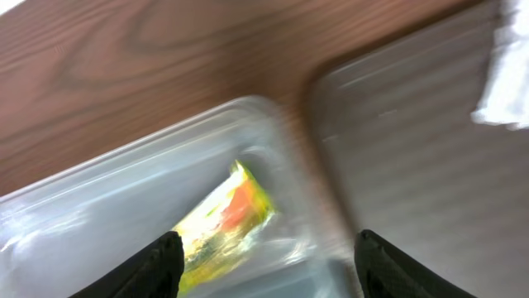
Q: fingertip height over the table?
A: The tips are 13.9 centimeters up.
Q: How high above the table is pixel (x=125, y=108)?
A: Its height is 0.0 centimeters.
